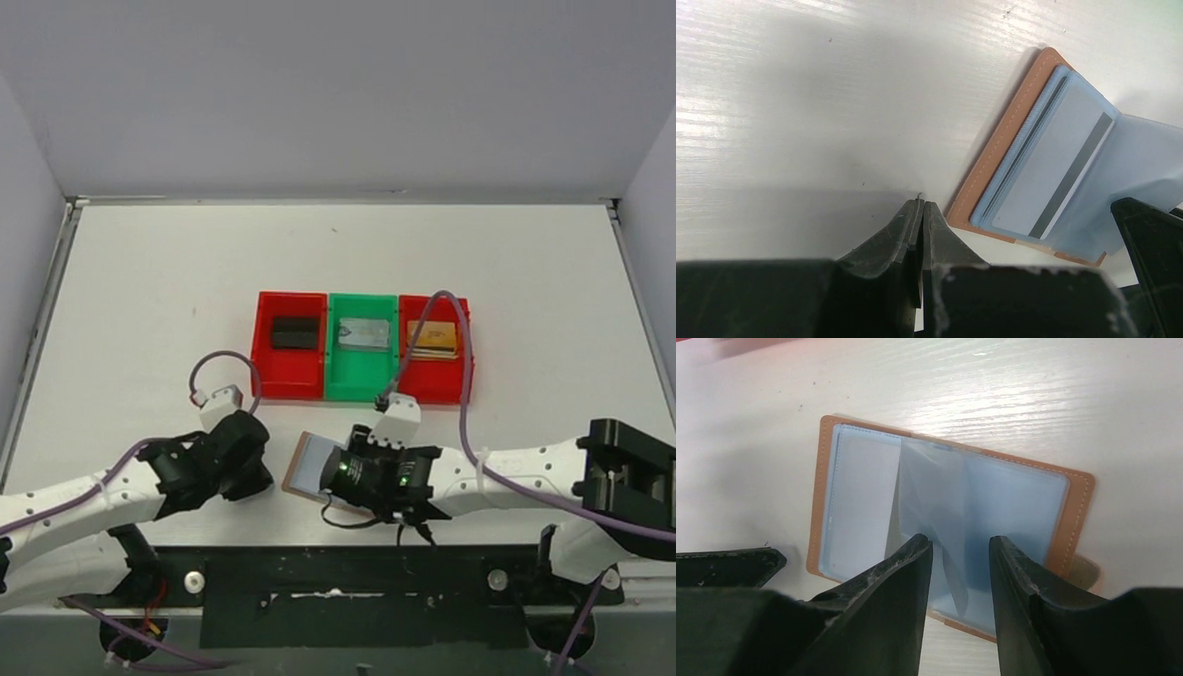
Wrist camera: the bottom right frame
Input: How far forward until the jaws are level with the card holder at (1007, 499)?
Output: 0.9 in along the approach axis.
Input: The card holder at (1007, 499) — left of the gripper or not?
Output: no
